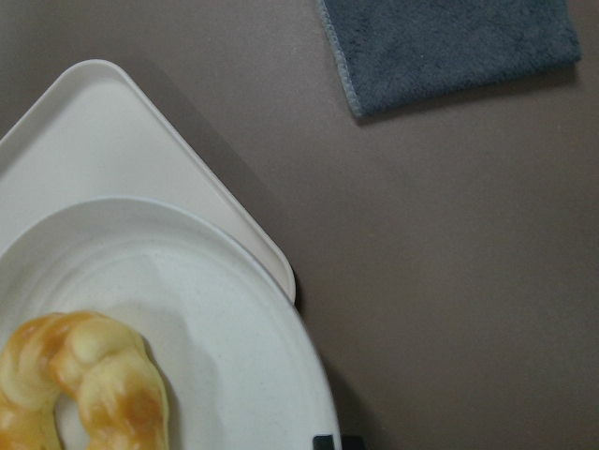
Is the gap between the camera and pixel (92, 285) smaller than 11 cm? No.
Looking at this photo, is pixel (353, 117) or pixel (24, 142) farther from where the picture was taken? Pixel (24, 142).
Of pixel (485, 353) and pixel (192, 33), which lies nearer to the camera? Pixel (485, 353).
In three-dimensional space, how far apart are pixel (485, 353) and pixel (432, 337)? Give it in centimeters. 2.8 cm.
